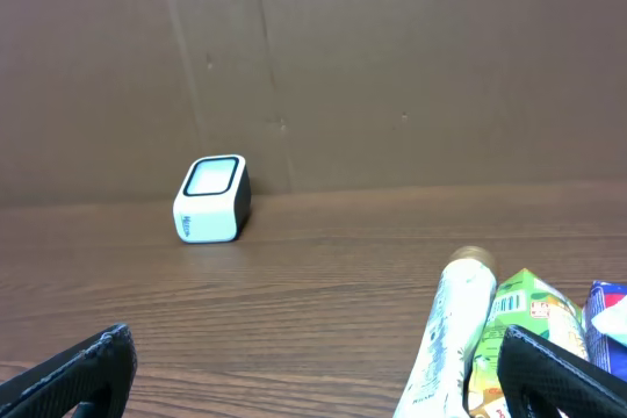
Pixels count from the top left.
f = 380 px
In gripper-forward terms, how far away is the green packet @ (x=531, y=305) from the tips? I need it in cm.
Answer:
15.0 cm
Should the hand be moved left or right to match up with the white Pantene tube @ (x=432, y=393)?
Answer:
right
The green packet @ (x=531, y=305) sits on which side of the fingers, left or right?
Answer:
right
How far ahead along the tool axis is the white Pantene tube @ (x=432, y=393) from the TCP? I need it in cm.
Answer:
9.3 cm
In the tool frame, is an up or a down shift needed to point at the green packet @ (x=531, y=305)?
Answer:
down
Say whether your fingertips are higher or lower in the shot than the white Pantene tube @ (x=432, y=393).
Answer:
higher
